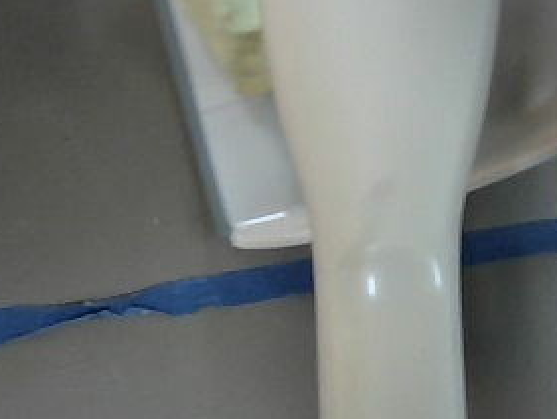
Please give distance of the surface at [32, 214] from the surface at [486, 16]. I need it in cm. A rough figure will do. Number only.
14
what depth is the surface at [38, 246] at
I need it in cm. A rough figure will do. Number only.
24
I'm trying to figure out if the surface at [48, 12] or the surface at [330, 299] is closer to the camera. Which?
surface at [330, 299]
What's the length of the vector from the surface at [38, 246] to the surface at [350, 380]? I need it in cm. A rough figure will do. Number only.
13
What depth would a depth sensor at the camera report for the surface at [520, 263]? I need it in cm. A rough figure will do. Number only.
27
